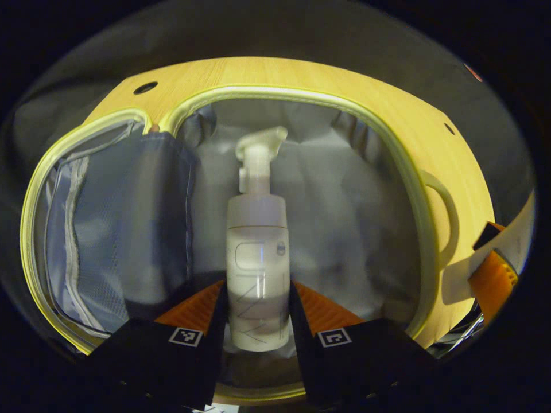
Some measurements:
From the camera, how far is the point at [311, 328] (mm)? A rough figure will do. 70 mm
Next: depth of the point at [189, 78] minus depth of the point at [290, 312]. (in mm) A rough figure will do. 120 mm
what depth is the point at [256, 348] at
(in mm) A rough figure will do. 89 mm
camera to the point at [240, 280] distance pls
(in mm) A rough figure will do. 104 mm
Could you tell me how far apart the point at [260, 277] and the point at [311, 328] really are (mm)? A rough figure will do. 47 mm
